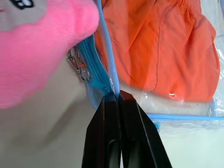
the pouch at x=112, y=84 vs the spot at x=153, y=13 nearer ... the pouch at x=112, y=84
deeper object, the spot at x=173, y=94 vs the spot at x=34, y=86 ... the spot at x=173, y=94
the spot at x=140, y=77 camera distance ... 12.2 cm
